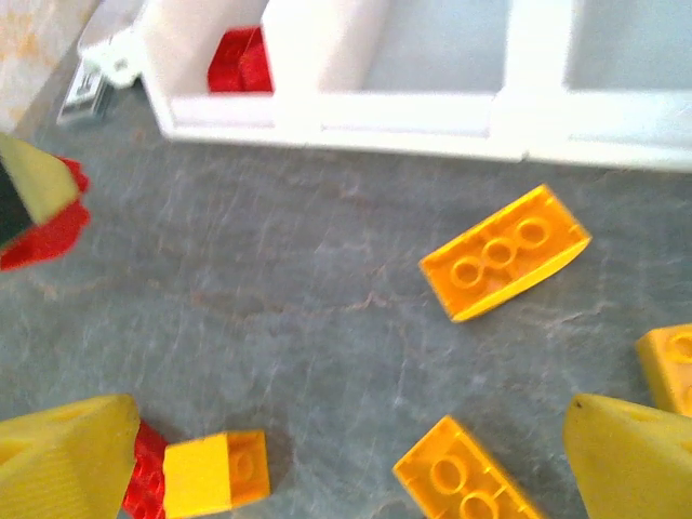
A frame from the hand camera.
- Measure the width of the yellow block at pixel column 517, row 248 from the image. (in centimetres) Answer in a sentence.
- I'd put it at 3.5 cm.
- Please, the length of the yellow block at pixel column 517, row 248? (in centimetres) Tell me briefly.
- Best guess, 6.4 cm.
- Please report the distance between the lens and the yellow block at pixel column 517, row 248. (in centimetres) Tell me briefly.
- Looks like 18.2 cm.
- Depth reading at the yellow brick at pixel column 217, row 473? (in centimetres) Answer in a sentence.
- The depth is 19.2 cm.
